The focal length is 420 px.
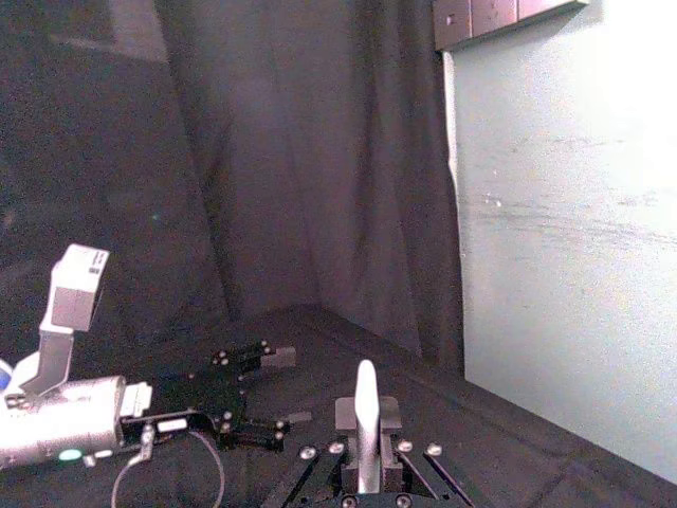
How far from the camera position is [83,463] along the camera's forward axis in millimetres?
468

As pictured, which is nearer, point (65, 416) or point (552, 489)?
point (65, 416)

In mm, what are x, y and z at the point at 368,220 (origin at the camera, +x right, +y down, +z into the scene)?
(64, -71, 877)

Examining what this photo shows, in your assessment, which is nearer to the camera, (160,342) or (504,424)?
(504,424)

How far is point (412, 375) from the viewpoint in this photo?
22.56 inches

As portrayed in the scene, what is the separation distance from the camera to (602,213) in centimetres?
64.4

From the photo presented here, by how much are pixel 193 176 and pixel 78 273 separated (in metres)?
0.522

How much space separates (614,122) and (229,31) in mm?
631

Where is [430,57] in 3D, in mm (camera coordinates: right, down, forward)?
(176, -377, 794)

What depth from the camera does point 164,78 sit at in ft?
2.260

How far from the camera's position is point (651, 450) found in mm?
661

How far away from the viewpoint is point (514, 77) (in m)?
0.715

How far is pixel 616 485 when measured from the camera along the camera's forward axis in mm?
358

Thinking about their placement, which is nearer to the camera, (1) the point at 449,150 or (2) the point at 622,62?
(2) the point at 622,62

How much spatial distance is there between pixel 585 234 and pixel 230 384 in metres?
0.602

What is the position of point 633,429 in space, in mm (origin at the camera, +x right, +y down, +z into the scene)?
(484, 287, 677)

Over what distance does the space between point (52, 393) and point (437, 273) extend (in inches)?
28.01

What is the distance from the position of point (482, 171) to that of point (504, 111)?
118 millimetres

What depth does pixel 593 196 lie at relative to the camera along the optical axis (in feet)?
2.129

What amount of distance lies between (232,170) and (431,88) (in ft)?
1.356

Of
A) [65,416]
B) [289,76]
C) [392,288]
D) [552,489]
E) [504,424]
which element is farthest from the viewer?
[392,288]

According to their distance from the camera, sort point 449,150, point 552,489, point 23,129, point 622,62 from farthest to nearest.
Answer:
point 449,150
point 23,129
point 622,62
point 552,489

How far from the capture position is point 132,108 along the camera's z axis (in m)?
0.679
